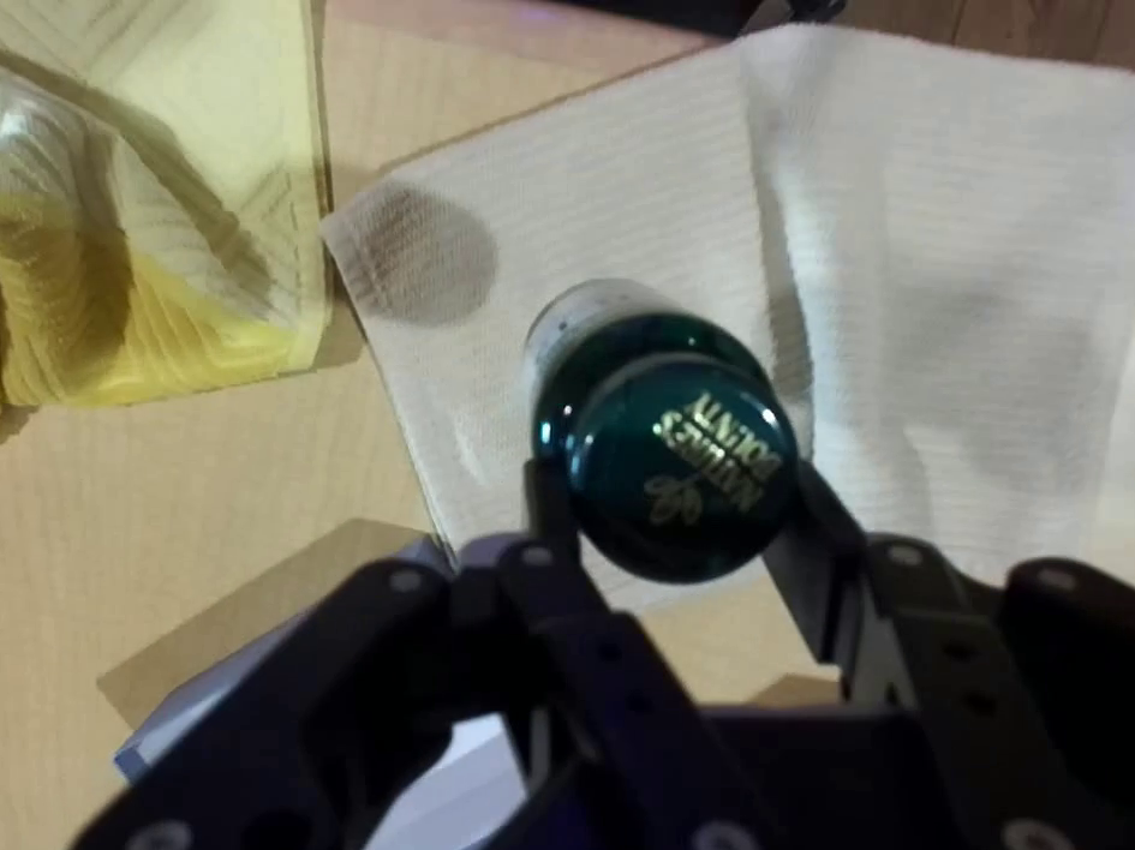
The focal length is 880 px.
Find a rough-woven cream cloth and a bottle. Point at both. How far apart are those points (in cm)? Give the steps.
Rough-woven cream cloth: pixel (885, 196), depth ≈ 34.9 cm
Bottle: pixel (661, 424), depth ≈ 14.8 cm
Difference across the image ≈ 15.3 cm
Depth difference = 34.9 - 14.8 = 20.1 cm
Distance = √(difference across the image² + depth difference²) = √(15.3² + 20.1²) = 25.3 cm
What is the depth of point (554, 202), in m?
0.36
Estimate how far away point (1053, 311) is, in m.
0.36
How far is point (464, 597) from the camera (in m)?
0.12
